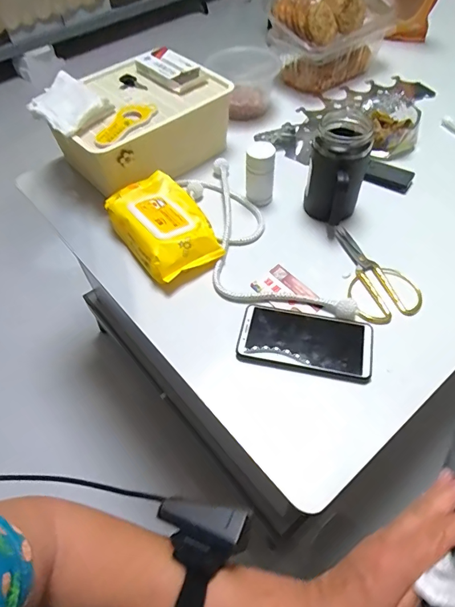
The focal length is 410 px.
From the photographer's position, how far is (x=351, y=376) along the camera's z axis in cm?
45.9

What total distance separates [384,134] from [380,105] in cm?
13.2

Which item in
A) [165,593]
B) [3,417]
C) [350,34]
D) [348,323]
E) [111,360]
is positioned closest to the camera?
[165,593]

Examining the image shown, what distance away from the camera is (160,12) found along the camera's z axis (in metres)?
2.07

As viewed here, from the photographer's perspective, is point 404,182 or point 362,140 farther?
point 404,182

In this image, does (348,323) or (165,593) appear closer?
(165,593)

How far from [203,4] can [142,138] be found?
77.07 inches

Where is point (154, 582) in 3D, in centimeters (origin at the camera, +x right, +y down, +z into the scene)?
(-5.3, 20.2, 29.6)

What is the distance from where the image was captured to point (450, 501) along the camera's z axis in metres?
0.31

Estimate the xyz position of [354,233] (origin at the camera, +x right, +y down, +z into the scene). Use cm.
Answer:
(18.2, -10.1, 58.9)

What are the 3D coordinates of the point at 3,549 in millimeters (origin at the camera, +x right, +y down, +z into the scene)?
(-132, 145, 242)

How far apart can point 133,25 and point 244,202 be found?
1.99 metres

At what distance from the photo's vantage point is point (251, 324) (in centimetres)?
50.9

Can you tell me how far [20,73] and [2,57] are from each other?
0.08 metres

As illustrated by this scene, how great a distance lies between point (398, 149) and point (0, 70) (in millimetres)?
1940

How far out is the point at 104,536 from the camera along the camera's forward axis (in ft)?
1.01

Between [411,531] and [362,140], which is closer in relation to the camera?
[411,531]

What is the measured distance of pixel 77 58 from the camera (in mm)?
2055

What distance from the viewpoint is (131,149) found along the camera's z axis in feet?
1.94

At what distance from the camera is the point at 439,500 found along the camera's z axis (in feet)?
1.03

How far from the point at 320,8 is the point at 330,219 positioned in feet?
1.38

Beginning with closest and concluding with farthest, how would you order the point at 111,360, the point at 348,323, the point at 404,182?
the point at 348,323
the point at 404,182
the point at 111,360

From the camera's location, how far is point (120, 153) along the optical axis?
584mm
